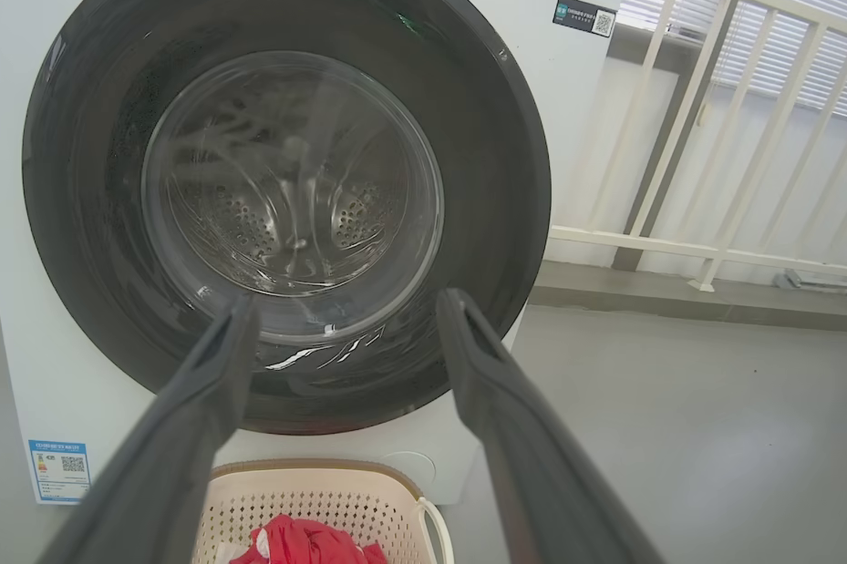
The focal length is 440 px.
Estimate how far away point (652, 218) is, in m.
1.57
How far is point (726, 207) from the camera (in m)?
1.57
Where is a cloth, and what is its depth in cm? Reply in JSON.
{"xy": [293, 539], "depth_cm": 46.9}
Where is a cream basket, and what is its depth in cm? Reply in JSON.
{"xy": [357, 497], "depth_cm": 59.0}
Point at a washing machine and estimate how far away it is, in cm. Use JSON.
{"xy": [280, 84], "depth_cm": 44.2}
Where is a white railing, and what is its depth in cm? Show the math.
Location: (714, 248)
Endpoints: (747, 263), (824, 12)
Size in the image = √((824 - 747)² + (263 - 12)²) = 263 px
Physical size ≈ 84.7 cm
Depth = focal length · physical size / size in the image = 440 · 84.7 / 263 = 141.7 cm
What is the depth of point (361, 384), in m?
0.52
